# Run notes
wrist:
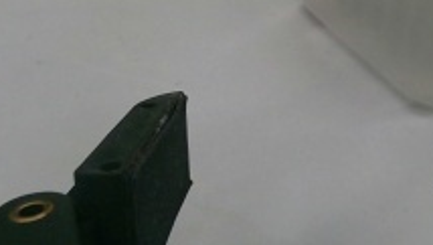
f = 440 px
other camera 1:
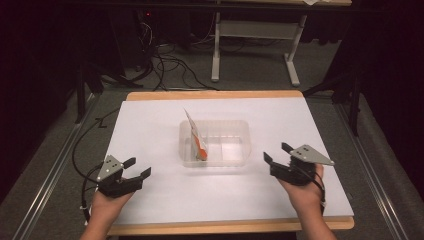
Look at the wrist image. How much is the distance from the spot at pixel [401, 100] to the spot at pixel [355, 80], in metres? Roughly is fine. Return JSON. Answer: {"answer_m": 0.03}
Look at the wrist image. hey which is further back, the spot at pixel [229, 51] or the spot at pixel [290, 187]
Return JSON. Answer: {"answer": "spot at pixel [229, 51]"}
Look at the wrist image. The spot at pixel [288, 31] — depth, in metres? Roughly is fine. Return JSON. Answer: {"answer_m": 0.28}
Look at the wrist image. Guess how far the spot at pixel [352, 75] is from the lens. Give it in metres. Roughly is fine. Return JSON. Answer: {"answer_m": 0.25}
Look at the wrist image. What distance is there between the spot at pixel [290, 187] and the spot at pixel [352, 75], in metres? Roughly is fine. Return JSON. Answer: {"answer_m": 0.09}
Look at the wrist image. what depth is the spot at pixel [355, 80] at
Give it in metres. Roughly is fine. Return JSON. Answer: {"answer_m": 0.25}
